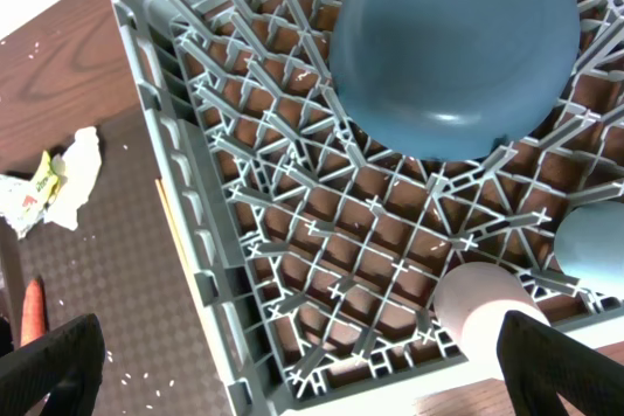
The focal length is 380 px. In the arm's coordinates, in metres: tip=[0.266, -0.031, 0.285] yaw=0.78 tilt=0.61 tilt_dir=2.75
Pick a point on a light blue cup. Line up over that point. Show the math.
Light blue cup: pixel (618, 241)
Where the gripper would land: (384, 277)
Error right in the picture ≈ 0.159 m
Error up in the picture ≈ 0.031 m
Picture right, in the arm's axes = (cos(yaw), sin(yaw)) = (cos(0.78), sin(0.78)) = (0.711, 0.703)
Picture up, in the arm's axes = (-sin(yaw), cos(yaw)) = (-0.703, 0.711)
Move = error right · picture right + error up · picture up = 0.159 · (0.711, 0.703) + 0.031 · (-0.703, 0.711) = (0.091, 0.134) m
Goal = tip + move = (0.266, -0.031) + (0.091, 0.134) = (0.357, 0.103) m
Length of the move = √(0.091² + 0.134²) = 0.162 m
Lined up before moving (within 0.02 m)? 0.162 ≥ 0.02, so no
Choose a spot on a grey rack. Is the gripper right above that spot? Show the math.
Grey rack: pixel (221, 50)
Where the gripper would land: (384, 277)
Error right in the picture ≈ -0.176 m
Error up in the picture ≈ 0.254 m
Picture right, in the arm's axes = (cos(yaw), sin(yaw)) = (cos(0.78), sin(0.78)) = (0.711, 0.703)
Picture up, in the arm's axes = (-sin(yaw), cos(yaw)) = (-0.703, 0.711)
Move = error right · picture right + error up · picture up = -0.176 · (0.711, 0.703) + 0.254 · (-0.703, 0.711) = (-0.304, 0.057) m
Goal = tip + move = (0.266, -0.031) + (-0.304, 0.057) = (-0.038, 0.026) m
Length of the move = √((-0.304)² + 0.057²) = 0.309 m
Lined up (within 0.02 m)? 0.309 ≥ 0.02, so no
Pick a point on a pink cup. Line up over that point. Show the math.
Pink cup: pixel (478, 291)
Where the gripper would land: (384, 277)
Error right in the picture ≈ 0.074 m
Error up in the picture ≈ -0.005 m
Picture right, in the arm's axes = (cos(yaw), sin(yaw)) = (cos(0.78), sin(0.78)) = (0.711, 0.703)
Picture up, in the arm's axes = (-sin(yaw), cos(yaw)) = (-0.703, 0.711)
Move = error right · picture right + error up · picture up = 0.074 · (0.711, 0.703) + (-0.005) · (-0.703, 0.711) = (0.056, 0.048) m
Goal = tip + move = (0.266, -0.031) + (0.056, 0.048) = (0.322, 0.017) m
Length of the move = √(0.056² + 0.048²) = 0.074 m
Lined up before moving (within 0.02 m)? 0.074 ≥ 0.02, so no
